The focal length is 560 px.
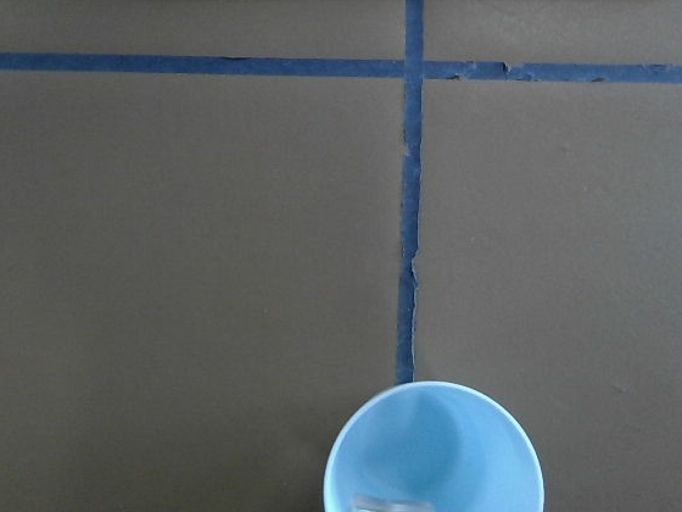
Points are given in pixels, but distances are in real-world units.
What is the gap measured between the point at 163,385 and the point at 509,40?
10.03 inches

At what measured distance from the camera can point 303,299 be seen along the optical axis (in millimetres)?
288

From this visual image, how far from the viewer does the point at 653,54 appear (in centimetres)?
29.8

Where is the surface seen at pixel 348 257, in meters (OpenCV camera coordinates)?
(0.004, 0.001, 0.290)

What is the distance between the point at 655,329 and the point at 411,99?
171mm

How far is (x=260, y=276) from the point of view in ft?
0.95

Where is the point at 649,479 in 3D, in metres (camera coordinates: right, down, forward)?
(0.152, 0.110, 0.274)

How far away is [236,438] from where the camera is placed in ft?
0.92

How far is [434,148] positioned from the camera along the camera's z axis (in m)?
0.29

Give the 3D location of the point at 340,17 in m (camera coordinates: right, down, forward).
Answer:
(0.000, -0.128, 0.304)

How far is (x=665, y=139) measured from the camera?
0.29 meters

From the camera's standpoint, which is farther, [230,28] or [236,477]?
[230,28]

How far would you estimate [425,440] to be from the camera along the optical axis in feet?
0.89

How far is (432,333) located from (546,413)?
68 millimetres

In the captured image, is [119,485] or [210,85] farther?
[210,85]

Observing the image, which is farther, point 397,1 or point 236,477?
point 397,1

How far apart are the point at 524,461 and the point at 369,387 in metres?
0.09

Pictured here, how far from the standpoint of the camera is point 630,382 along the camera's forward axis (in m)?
0.28

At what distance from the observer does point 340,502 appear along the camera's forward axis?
0.719 feet

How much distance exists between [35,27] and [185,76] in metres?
0.09

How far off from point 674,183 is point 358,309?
0.573ft
